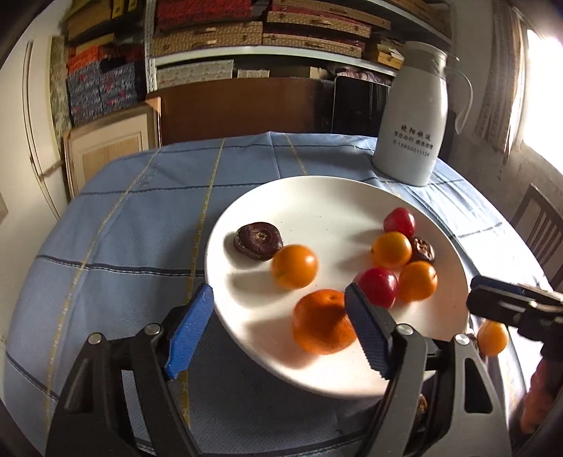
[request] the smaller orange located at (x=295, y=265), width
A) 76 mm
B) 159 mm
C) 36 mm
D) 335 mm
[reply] C
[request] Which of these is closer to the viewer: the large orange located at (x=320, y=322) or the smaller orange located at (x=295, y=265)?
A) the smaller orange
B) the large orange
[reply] B
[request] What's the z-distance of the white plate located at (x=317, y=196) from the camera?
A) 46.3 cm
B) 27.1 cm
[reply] B
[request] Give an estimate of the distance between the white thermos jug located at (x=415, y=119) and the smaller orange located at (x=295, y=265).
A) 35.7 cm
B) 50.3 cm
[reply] A
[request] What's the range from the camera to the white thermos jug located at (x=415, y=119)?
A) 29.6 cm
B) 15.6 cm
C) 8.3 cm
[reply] A
